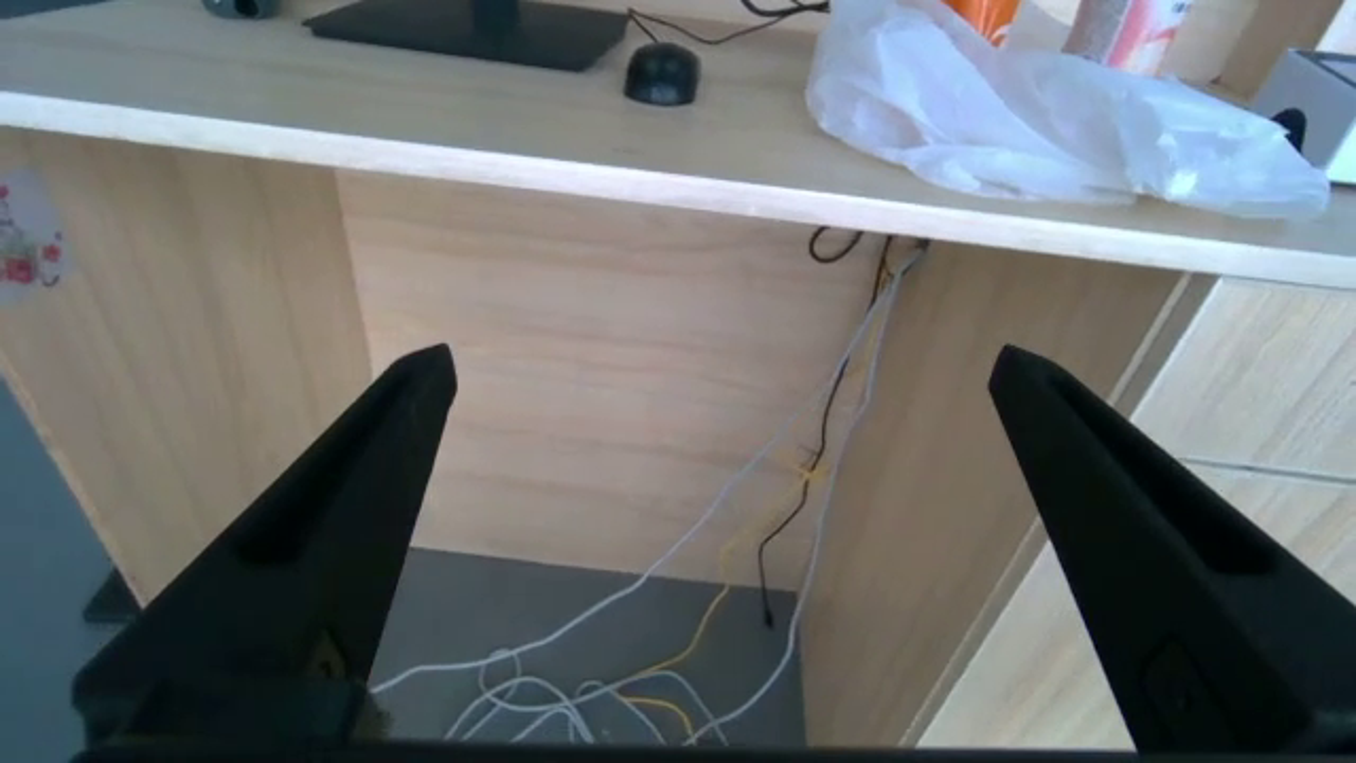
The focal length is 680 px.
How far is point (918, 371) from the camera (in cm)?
73.4
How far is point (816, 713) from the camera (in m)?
0.991
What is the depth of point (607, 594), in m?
1.155
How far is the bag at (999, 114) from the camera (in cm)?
36.9
